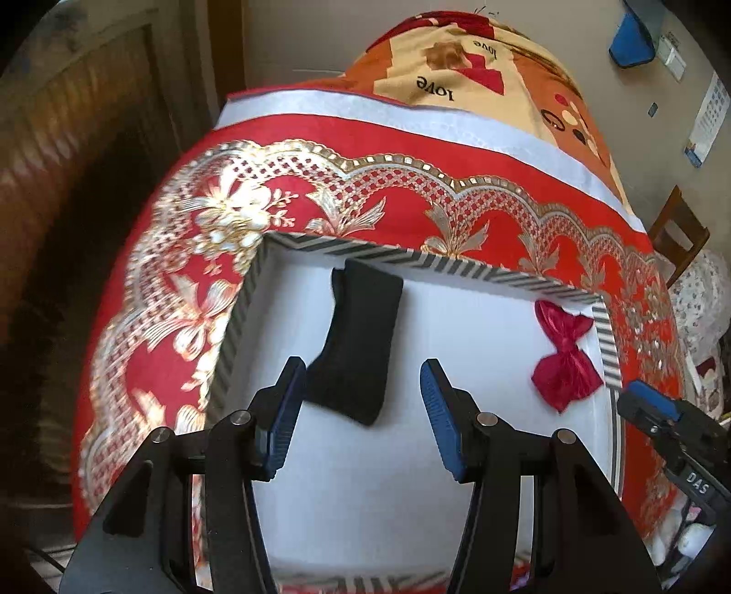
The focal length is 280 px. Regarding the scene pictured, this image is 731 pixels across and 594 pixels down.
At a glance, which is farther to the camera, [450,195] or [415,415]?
[450,195]

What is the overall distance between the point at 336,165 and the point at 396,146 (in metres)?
0.066

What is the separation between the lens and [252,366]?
17.3cm

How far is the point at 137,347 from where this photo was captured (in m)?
0.169

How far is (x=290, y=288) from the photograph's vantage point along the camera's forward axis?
8.18 inches

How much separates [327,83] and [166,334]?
1.022ft

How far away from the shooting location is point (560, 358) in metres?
0.190

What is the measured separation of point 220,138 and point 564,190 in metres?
0.421

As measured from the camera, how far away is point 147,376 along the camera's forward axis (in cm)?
16.2

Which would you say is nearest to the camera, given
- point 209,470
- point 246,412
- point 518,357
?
point 209,470

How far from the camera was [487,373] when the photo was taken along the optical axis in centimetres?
19.9

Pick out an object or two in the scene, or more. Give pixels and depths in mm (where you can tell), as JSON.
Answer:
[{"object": "black velvet bow", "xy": [356, 347], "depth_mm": 165}, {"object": "wooden chair", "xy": [676, 233]}, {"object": "patterned blanket", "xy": [479, 77], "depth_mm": 272}, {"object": "red satin bow", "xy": [564, 361], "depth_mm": 190}]

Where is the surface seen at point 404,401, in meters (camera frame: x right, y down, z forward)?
(0.029, 0.070, 0.182)

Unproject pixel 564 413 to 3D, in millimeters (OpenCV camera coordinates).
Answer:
(181, 102, 189)

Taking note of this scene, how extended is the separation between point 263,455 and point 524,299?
0.809ft

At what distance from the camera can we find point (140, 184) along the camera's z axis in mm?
320

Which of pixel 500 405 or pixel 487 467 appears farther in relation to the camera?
pixel 500 405

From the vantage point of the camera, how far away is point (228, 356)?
154mm
